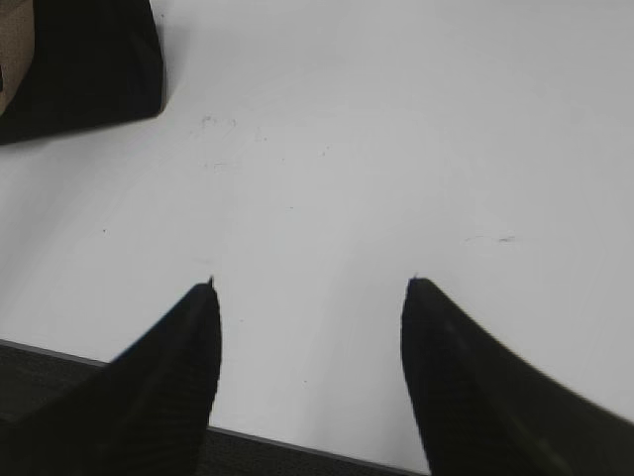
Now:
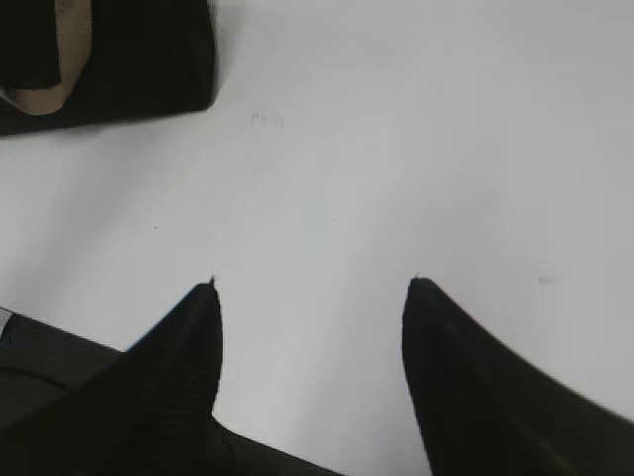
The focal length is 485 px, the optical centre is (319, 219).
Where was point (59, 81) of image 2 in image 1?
[2, 89]
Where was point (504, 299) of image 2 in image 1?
[475, 262]
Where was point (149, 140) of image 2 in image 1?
[99, 149]
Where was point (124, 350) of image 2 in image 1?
[79, 356]
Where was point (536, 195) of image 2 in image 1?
[491, 165]
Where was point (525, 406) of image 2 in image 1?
on the gripper
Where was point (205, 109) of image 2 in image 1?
[156, 116]
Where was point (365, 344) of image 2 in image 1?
[340, 320]
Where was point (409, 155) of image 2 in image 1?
[364, 141]
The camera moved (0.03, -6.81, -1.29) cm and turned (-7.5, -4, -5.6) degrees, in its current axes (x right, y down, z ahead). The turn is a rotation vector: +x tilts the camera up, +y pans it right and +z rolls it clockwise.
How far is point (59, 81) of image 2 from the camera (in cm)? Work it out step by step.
In image 1: (2, 89)
Lens distortion: small
Without the rotation = (2, 89) rotated by (7.5, 4, 5.6) degrees = (52, -4)
Disparity in y = -4 - 81 = -85 px
Pixels from centre = -4 - 219 = -223 px
Depth = (focal length * move down - pixels from centre * move ahead) / disparity = (485 * (-6.81) - (-223) * (-1.29)) / (-85) = (-3302.85 - 287.67) / (-85) = -3590.52 / (-85) = 42.2 cm
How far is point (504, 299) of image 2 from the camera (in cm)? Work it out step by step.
In image 1: (475, 262)
Lens distortion: small
Without the rotation = (475, 262) rotated by (7.5, 4, 5.6) degrees = (510, 216)
Disparity in y = 216 - 299 = -83 px
Pixels from centre = 216 - 219 = -3 px
Depth = (focal length * move down - pixels from centre * move ahead) / disparity = (485 * (-6.81) - (-3) * (-1.29)) / (-83) = (-3302.85 - 3.87) / (-83) = -3306.72 / (-83) = 39.8 cm
